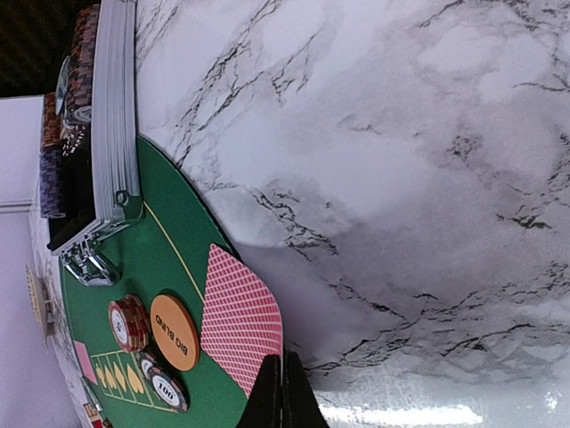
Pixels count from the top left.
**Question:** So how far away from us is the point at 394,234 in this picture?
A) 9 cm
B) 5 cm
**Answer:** A)

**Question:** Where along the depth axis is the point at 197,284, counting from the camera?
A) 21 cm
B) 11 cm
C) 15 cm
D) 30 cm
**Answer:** C)

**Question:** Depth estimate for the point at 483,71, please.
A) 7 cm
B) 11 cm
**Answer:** A)

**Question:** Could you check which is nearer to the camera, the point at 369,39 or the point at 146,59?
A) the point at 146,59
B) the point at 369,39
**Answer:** B)

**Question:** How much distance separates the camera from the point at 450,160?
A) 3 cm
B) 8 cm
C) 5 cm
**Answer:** B)

